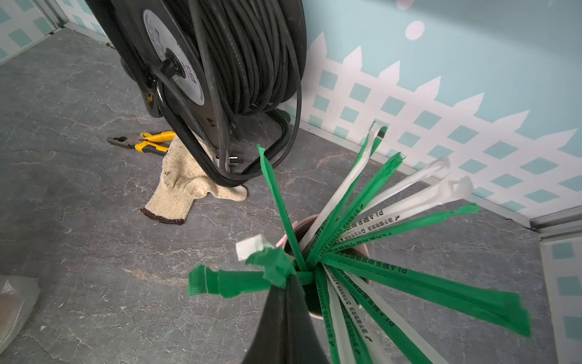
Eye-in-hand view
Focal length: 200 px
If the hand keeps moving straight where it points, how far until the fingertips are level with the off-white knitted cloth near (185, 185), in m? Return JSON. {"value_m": 0.266}
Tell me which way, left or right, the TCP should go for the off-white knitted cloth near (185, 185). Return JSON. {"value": "left"}
